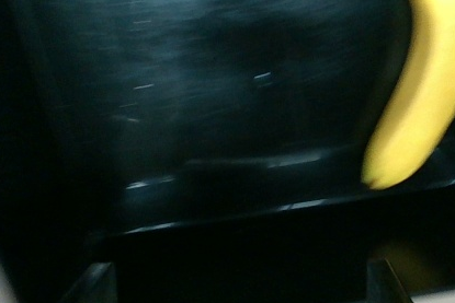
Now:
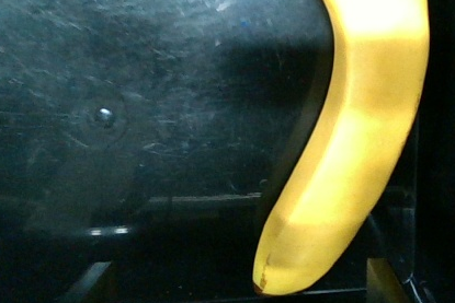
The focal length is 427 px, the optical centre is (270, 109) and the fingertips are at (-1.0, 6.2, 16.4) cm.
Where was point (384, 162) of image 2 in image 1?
out of view
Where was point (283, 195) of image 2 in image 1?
[380, 124]
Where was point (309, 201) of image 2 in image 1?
[411, 120]
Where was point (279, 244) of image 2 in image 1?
[390, 150]
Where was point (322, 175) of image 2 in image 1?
[417, 104]
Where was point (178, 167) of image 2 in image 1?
[315, 108]
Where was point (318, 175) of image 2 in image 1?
[417, 102]
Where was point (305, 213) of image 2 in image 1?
[407, 128]
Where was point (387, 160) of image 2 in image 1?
out of view
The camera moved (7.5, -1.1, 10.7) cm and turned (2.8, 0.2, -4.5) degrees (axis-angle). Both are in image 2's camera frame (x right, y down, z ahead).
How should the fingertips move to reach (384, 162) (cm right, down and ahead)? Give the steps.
Match in image 1: out of view, so can't triangulate
Estimated depth ≈ 17.7 cm
Right of the camera = (x − centre x) × depth ÷ focal length = (384 − 270) × 17.7 ÷ 427 = 4.7 cm
Down from the camera = (y − centre y) × depth ÷ focal length = (162 − 109) × 17.7 ÷ 427 = 2.2 cm
Offset = (right, down, depth) − fingertips = (4.7, 2.2, 17.7) − (-1.0, 6.2, 16.4) = (5.7, -4.0, 1.3) cm
Is that point where the fingertips would close? no
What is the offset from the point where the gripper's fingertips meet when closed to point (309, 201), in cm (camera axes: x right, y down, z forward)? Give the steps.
Match in image 1: (411, 120)
Lens distortion: small
Without the rotation = (411, 120) rotated by (-2.8, -0.2, 4.5) degrees = (408, 152)
Disparity in x = 408 − 309 = 99 px
Pixels from centre = 408 − 270 = 138 px
Depth = (focal length × move right − pixels from centre × move ahead) ÷ disparity = (427 × 7.5 − 138 × 10.7) ÷ 99 = (3202.5 − 1476.6) ÷ 99 = 1725.9 ÷ 99 = 17.4 cm
Right of the camera = (x − centre x) × depth ÷ focal length = (309 − 270) × 17.4 ÷ 427 = 1.6 cm
Down from the camera = (y − centre y) × depth ÷ focal length = (201 − 109) × 17.4 ÷ 427 = 3.7 cm
Offset = (right, down, depth) − fingertips = (1.6, 3.7, 17.4) − (-1.0, 6.2, 16.4) = (2.6, -2.5, 1.0) cm
Is that point where the fingertips would close? no
